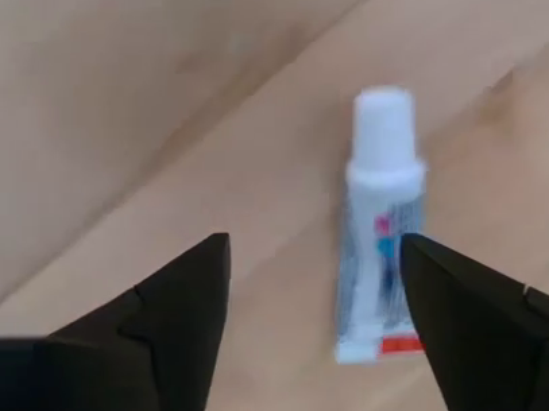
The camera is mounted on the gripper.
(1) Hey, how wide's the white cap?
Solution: about 1.7 centimeters
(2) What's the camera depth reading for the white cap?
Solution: about 11.7 centimeters
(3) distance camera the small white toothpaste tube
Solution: about 12.8 centimeters
